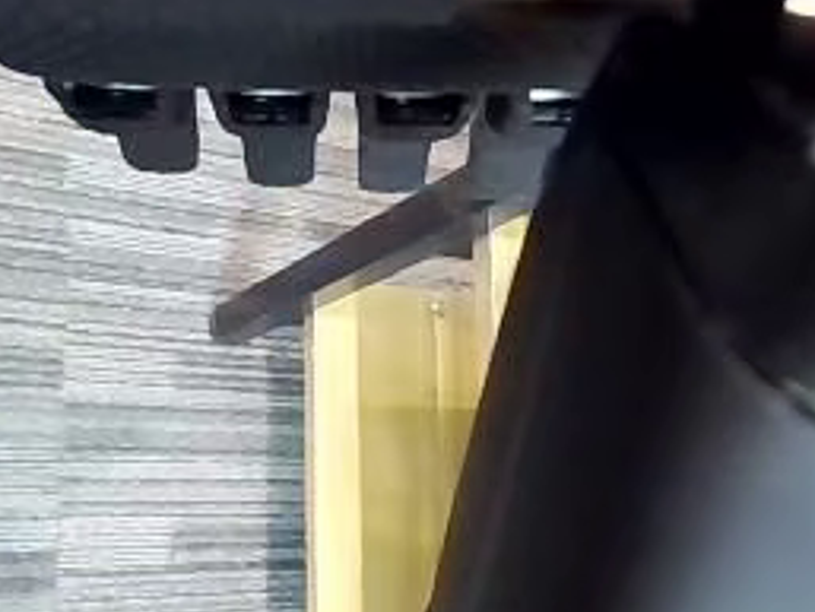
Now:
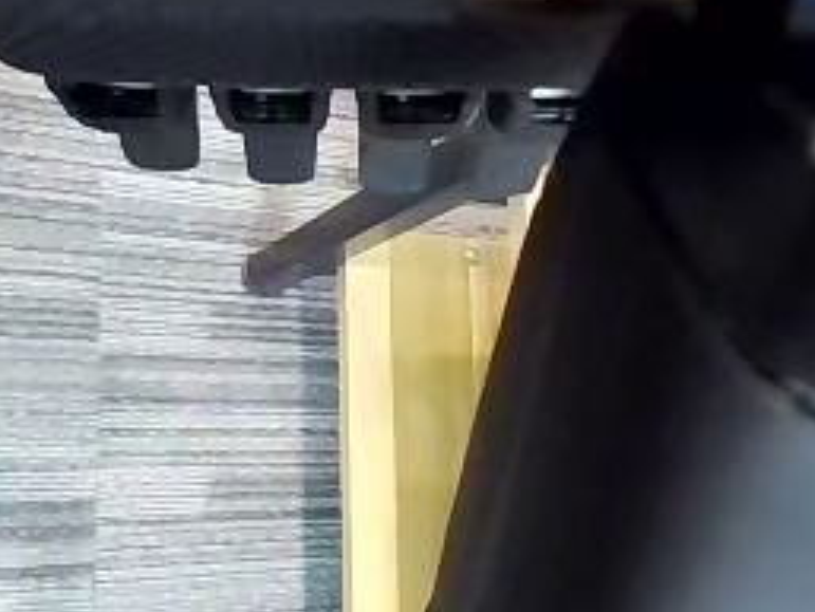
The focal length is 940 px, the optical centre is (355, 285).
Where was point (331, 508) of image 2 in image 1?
[296, 560]
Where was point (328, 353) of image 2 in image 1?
[294, 403]
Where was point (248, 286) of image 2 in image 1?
[215, 336]
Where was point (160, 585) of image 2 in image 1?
out of view
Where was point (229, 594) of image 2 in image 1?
out of view
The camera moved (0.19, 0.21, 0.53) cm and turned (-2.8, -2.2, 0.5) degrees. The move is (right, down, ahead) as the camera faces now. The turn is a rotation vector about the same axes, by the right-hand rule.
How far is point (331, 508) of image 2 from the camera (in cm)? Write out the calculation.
Same point in image 1: (296, 560)
Lens distortion: small
Without the rotation = (296, 560) rotated by (2.8, 2.2, -0.5) degrees = (335, 511)
Parallax in x = 335 − 331 = 4 px, too small to triangulate
Estimated depth ≈ 63.7 cm
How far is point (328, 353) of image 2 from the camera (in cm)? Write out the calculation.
Same point in image 1: (294, 403)
Lens distortion: small
Without the rotation = (294, 403) rotated by (2.8, 2.2, -0.5) degrees = (331, 357)
Parallax in y = 357 − 353 = 4 px, too small to triangulate
Estimated depth ≈ 65.2 cm
